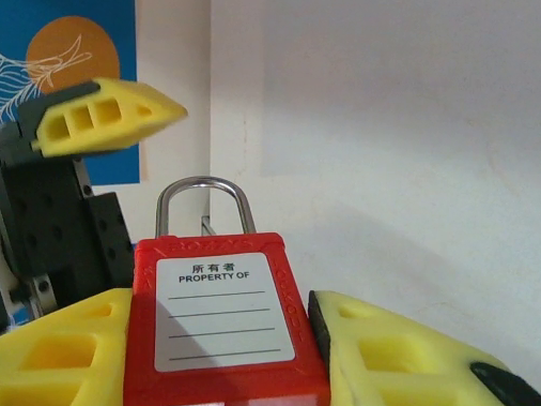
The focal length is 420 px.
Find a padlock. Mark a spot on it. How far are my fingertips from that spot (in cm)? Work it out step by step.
Where the fingertips would meet: pixel (228, 313), depth: about 9.4 cm
Padlock: pixel (222, 347), depth: about 7.9 cm
Ahead = object depth - fingertip depth = 7.9 - 9.4 = -1.5 cm
Right of the fingertips: about -0.1 cm
Down from the fingertips: about 0.1 cm
Straight-line distance = sqrt(ahead^2 + right^2 + down^2) = sqrt((-1.5)^2 + (-0.1)^2 + 0.1^2) = 1.5 cm
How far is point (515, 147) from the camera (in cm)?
19.8
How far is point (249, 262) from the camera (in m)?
0.097
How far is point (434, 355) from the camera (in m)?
0.065
